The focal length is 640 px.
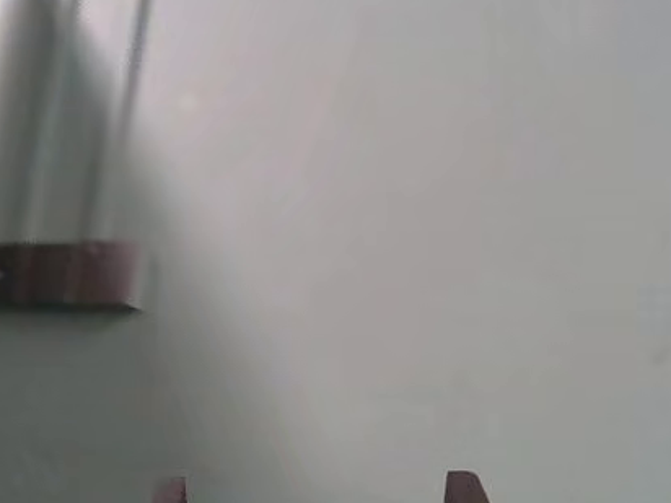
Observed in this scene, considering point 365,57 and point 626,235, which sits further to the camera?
point 365,57

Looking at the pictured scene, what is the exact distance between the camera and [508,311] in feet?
2.321

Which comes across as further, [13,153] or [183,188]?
[13,153]

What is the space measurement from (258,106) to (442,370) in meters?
0.416

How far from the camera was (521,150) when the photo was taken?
0.746 m

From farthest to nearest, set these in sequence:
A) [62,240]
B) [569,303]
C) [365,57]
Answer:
[62,240]
[365,57]
[569,303]

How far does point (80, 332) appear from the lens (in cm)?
84.4

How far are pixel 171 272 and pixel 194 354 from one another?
0.115m

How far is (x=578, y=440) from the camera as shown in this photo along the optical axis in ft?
2.165

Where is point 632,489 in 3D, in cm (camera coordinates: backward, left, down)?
(-63.7, -28.2, 22.8)

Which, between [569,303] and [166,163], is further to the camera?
[166,163]

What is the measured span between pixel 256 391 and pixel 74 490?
28.2 centimetres

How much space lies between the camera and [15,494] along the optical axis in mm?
813

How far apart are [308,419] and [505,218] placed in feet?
1.038

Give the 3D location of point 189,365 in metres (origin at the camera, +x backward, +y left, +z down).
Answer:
(-0.791, 0.183, 0.143)

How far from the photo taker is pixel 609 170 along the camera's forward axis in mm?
715

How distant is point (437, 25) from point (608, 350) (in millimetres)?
432

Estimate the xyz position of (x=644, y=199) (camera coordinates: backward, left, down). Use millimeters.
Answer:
(-698, -318, -54)

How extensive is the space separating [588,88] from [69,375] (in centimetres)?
73.4

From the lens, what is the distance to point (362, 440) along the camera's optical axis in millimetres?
715

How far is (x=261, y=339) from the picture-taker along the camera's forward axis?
2.541 ft

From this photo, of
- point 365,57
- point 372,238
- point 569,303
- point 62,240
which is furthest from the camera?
point 62,240

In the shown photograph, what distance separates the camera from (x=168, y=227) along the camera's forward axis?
2.780 ft
